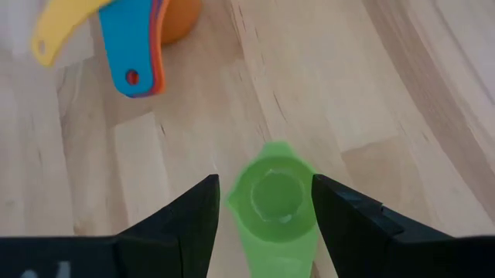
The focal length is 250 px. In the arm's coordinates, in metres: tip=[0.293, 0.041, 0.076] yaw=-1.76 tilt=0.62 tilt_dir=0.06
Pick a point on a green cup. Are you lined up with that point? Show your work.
Green cup: pixel (271, 196)
Where the gripper would land if lowered vertically: (277, 190)
Gap right in the image ≈ -0.005 m
Gap up in the image ≈ -0.004 m
Image right, in the arm's axes = (cos(yaw), sin(yaw)) = (cos(-1.76), sin(-1.76)) = (-0.188, -0.982)
Image up, in the arm's axes = (-sin(yaw), cos(yaw)) = (0.982, -0.188)
Move = gap right * image right + gap up * image up = -0.005 * (-0.188, -0.982) + (-0.004) * (0.982, -0.188) = (-0.003, 0.006) m
New position = tip + move = (0.293, 0.041) + (-0.003, 0.006) = (0.290, 0.047) m
Length of the move = sqrt((-0.003)^2 + 0.006^2) = 0.007 m
Lined up (within 0.02 m)? 0.007 < 0.02, so yes
